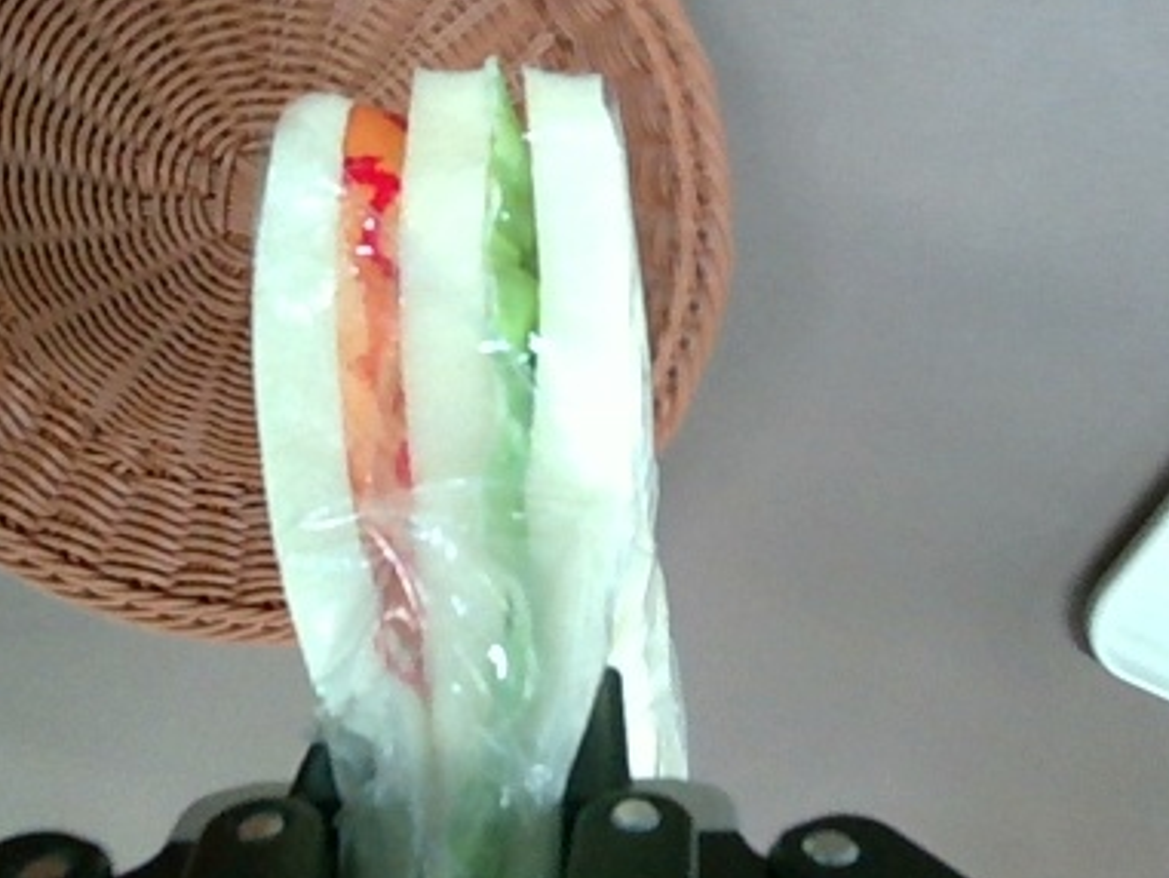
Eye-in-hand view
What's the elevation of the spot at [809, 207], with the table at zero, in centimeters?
0.0 cm
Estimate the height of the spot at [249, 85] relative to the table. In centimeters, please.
1.6 cm
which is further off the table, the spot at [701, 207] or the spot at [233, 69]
the spot at [701, 207]
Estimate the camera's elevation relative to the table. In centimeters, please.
40.1 cm
